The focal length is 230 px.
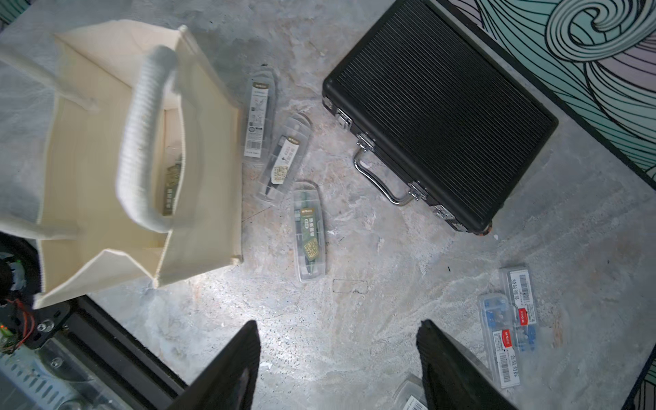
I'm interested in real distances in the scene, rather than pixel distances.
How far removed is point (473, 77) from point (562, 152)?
238 millimetres

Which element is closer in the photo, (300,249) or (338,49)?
(300,249)

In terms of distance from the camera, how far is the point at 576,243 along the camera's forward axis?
0.416 m

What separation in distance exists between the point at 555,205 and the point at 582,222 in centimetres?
6.3

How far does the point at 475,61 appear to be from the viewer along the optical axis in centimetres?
35.7

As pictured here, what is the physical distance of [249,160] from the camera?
370 millimetres

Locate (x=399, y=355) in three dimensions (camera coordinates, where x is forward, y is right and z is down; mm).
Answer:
(360, 104, 223)

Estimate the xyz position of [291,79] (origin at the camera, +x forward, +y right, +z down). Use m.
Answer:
(0.391, -0.070, -0.195)

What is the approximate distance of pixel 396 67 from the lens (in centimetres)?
34.4

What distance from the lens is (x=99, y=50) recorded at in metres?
0.237

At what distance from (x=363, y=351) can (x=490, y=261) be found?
0.252 m

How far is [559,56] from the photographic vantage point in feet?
1.296

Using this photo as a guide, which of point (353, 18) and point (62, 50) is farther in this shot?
point (353, 18)

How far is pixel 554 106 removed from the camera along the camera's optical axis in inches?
17.21

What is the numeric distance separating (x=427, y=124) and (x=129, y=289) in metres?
0.492

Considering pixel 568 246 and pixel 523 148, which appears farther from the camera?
pixel 568 246

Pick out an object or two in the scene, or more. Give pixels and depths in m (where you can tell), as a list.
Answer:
- black ribbed briefcase (440, 114): 0.344 m
- bag (210, 157)
- green card (172, 188)

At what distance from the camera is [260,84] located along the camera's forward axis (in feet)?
1.256
